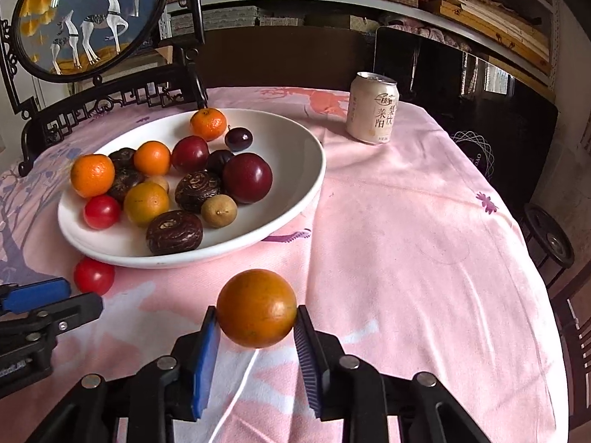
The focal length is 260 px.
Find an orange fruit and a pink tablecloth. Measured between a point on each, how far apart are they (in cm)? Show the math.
Orange fruit: at (256, 308), depth ≈ 10.4 cm
Pink tablecloth: at (411, 241), depth ≈ 18.8 cm
Gap across the image ≈ 12.9 cm
Depth gap = 18.8 − 10.4 = 8.4 cm
Straight-line distance = √(gap across the image² + depth gap²) = √(12.9² + 8.4²) = 15.4 cm
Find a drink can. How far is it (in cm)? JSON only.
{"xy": [372, 108], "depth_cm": 26.9}
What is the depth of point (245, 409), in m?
0.119
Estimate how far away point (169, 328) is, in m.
0.153
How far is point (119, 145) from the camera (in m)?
0.274
